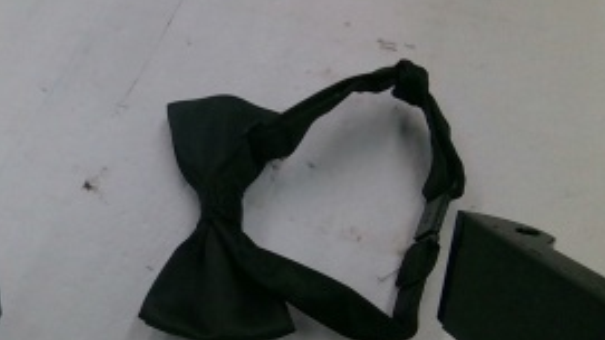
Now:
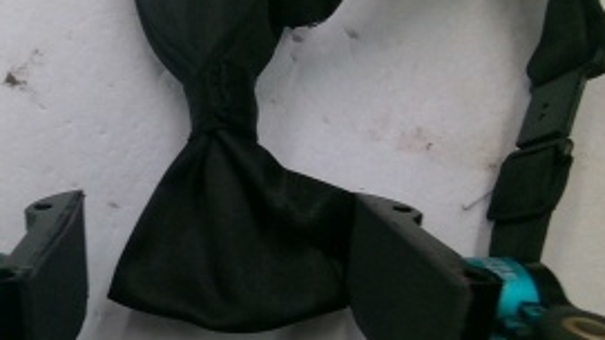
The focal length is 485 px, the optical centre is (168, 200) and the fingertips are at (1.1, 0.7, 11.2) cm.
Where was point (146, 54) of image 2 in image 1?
[176, 173]
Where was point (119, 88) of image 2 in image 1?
[157, 194]
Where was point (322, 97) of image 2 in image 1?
[290, 204]
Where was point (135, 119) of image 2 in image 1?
[166, 214]
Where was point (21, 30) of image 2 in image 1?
[96, 154]
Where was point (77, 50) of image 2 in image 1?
[131, 169]
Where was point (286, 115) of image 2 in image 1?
[266, 215]
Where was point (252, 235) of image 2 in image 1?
[232, 285]
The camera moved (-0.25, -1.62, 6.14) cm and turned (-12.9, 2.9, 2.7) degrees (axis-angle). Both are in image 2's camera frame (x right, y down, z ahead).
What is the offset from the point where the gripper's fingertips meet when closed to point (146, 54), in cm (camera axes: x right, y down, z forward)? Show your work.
In image 1: (176, 173)
Lens distortion: small
With the camera's turn undone = (176, 173) rotated by (12.9, -2.9, -2.7) degrees = (147, 60)
Parallax in y = 60 - 54 = 6 px, too small to triangulate
Estimated depth: about 12.5 cm
Right of the camera = (x - centre x) * depth / focal length = (146 - 168) * 12.5 / 485 = -0.6 cm
Down from the camera = (y - centre y) * depth / focal length = (54 - 200) * 12.5 / 485 = -3.8 cm
From the fingertips = (right, down, depth) - fingertips = (-0.6, -3.8, 12.5) - (1.1, 0.7, 11.2) = (-1.7, -4.5, 1.3) cm
Would closing now pinch that exact spot? no
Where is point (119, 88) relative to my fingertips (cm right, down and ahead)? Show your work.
In image 1: (157, 194)
Lens distortion: small
With the camera's turn undone = (157, 194) rotated by (12.9, -2.9, -2.7) degrees = (129, 84)
Parallax in x = 129 - 119 = 10 px
Pixels from centre = 129 - 168 = -39 px
Depth = (focal length * move right - pixels from centre * move ahead) / parallax = (485 * (-0.25) - (-39) * 6.14) / 10 = (-121.25 - (-239.46)) / 10 = 118.21 / 10 = 11.8 cm
Right of the camera = (x - centre x) * depth / focal length = (119 - 168) * 11.8 / 485 = -1.2 cm
Down from the camera = (y - centre y) * depth / focal length = (88 - 200) * 11.8 / 485 = -2.7 cm
From the fingertips = (right, down, depth) - fingertips = (-1.2, -2.7, 11.8) - (1.1, 0.7, 11.2) = (-2.3, -3.4, 0.6) cm
Would closing now pinch that exact spot? no
